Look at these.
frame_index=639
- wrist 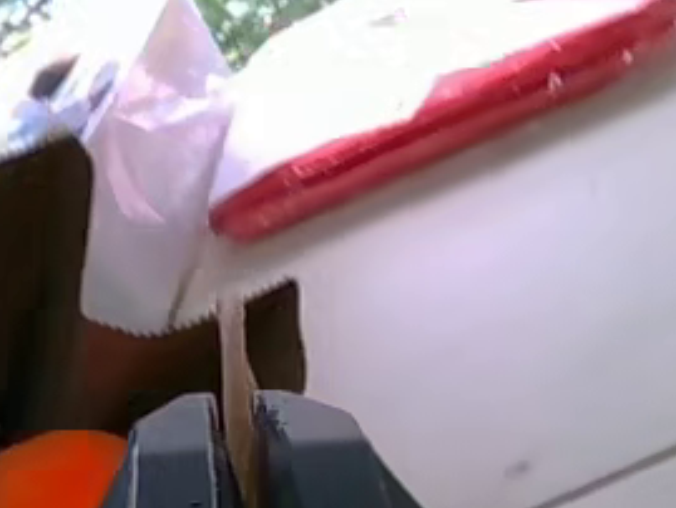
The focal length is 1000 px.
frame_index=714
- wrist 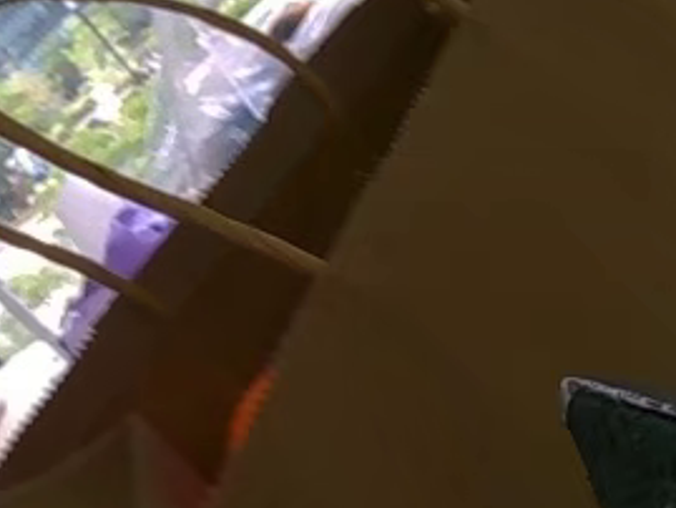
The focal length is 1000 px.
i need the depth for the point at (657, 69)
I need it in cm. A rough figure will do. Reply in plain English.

Roughly 24 cm from the viewpoint.

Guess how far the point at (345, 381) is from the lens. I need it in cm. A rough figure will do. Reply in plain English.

16 cm, roughly.

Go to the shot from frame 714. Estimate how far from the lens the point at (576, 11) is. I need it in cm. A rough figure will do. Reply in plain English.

23 cm or so.

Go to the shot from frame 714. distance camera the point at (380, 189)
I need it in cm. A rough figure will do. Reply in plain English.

Estimated at 18 cm.

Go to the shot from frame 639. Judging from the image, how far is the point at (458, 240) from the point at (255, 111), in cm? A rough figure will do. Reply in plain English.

15 cm

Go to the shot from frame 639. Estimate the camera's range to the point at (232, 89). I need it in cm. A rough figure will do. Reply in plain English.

I'd say 51 cm.

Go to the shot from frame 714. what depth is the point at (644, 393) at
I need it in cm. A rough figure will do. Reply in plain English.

Estimated at 10 cm.

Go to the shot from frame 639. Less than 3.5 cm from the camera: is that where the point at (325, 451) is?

Nope.

